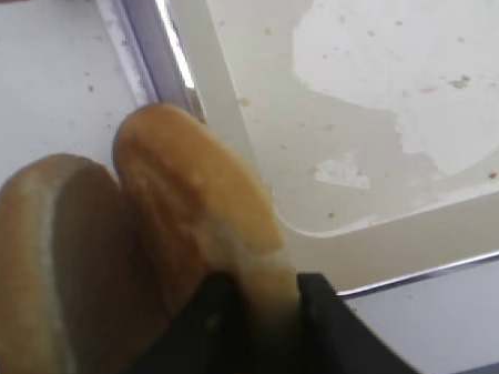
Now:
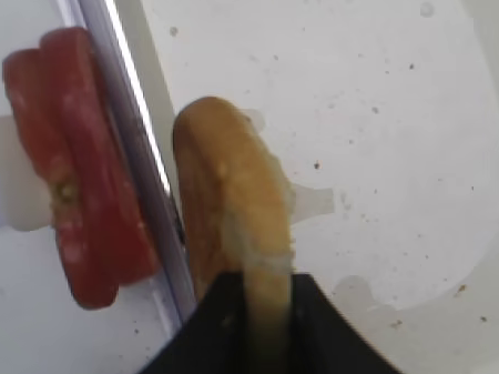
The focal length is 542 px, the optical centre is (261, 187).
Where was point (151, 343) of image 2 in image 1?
[111, 106]
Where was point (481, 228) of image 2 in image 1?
out of view
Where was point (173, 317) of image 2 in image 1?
[140, 70]
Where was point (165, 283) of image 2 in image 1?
[125, 17]
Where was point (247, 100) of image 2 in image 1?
out of view
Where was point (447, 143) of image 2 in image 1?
out of view
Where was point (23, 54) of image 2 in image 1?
out of view
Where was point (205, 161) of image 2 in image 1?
moved
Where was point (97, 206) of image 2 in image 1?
out of view
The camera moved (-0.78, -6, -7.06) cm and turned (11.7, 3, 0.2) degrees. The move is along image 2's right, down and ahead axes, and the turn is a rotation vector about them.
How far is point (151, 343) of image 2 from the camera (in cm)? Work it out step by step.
Same point in image 1: (111, 106)
Lens distortion: small
Without the rotation = (111, 106) rotated by (-11.7, -3, -0.2) degrees = (81, 218)
Parallax in y = 218 - 343 = -125 px
Pixels from centre = 218 - 187 = 31 px
Depth = (focal length * move down - pixels from centre * move ahead) / parallax = (542 * (-6) - 31 * (-7.06)) / (-125) = (-3252 - (-218.86)) / (-125) = -3033.14 / (-125) = 24.3 cm
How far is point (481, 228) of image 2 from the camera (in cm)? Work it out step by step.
Same point in image 1: out of view, so can't triangulate
Depth ~ 24.7 cm
